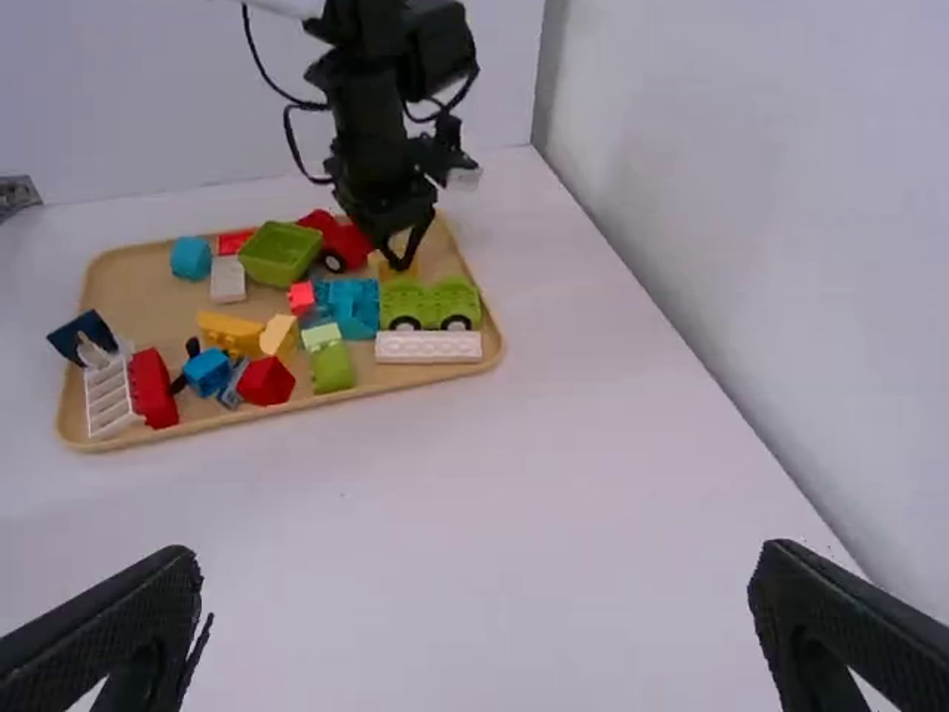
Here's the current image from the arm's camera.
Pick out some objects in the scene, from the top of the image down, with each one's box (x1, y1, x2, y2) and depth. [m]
wooden tray: [56, 217, 504, 452], 0.584 m
green toy block: [239, 221, 323, 289], 0.581 m
red toy block: [218, 230, 255, 257], 0.619 m
blue toy block: [171, 236, 212, 282], 0.582 m
white toy brick: [211, 255, 246, 304], 0.574 m
green toy block: [430, 276, 482, 331], 0.555 m
blue toy block: [314, 279, 380, 340], 0.542 m
red toy block: [288, 280, 316, 317], 0.536 m
dark blue toy piece: [46, 310, 119, 368], 0.466 m
yellow toy block: [197, 312, 264, 359], 0.502 m
yellow toy block: [259, 314, 300, 365], 0.501 m
green toy block: [301, 322, 343, 353], 0.503 m
white toy brick: [375, 331, 482, 363], 0.525 m
green toy block: [310, 341, 356, 395], 0.490 m
red toy block: [129, 347, 179, 430], 0.453 m
blue toy block: [182, 349, 231, 398], 0.474 m
white toy brick: [83, 353, 142, 439], 0.456 m
red toy block: [237, 356, 295, 406], 0.471 m

